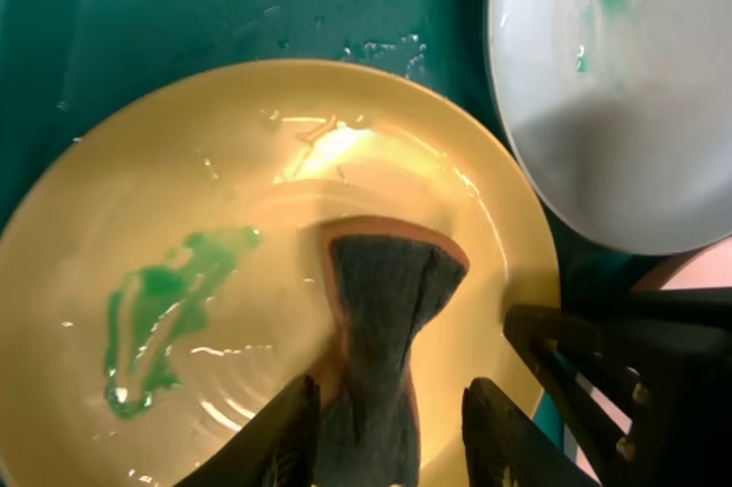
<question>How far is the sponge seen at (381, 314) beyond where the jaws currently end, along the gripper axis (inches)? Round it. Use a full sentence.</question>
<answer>Measured along the approach axis, the fingertips are short of the sponge seen at (381, 314) by 2 inches.</answer>
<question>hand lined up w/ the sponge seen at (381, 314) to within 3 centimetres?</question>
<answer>Yes</answer>
